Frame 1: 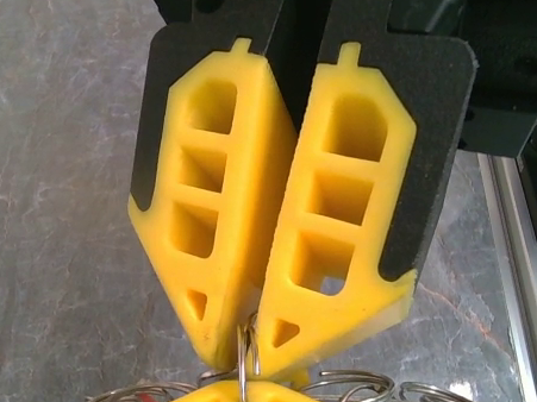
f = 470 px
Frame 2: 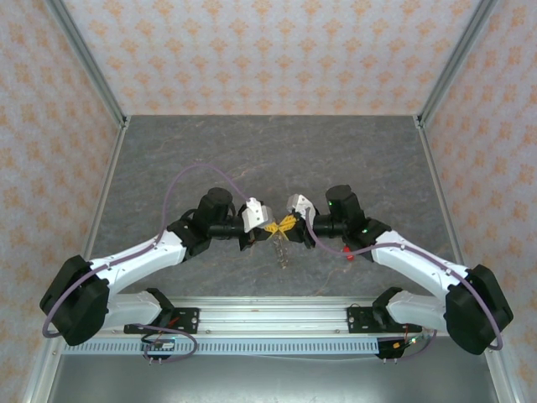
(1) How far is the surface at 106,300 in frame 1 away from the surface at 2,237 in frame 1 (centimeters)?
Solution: about 9.9 centimeters
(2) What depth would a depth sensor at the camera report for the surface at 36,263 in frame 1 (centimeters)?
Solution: about 30.3 centimeters
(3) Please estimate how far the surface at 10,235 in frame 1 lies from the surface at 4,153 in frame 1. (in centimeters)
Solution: about 9.4 centimeters
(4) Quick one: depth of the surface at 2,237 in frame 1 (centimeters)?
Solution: about 31.8 centimeters
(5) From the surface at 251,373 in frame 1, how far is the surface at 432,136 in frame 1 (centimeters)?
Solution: about 5.3 centimeters
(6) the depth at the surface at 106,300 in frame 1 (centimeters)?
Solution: about 28.6 centimeters
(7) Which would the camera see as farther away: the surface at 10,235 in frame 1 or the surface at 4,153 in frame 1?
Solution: the surface at 4,153 in frame 1
